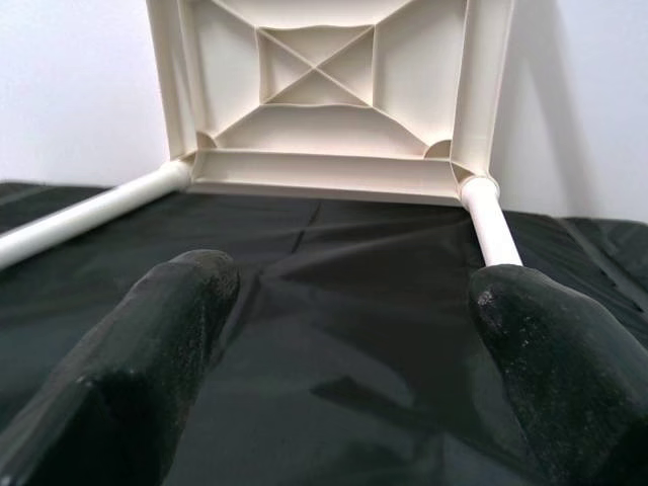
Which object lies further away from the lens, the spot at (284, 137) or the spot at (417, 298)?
The spot at (284, 137) lies farther out.
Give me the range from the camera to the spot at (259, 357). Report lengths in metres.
The camera is 0.254 meters from the spot at (259, 357).
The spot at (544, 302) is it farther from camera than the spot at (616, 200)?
No.
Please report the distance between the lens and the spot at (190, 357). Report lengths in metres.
Estimated at 0.072 meters.
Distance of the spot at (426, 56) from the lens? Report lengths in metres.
0.511 meters or so.
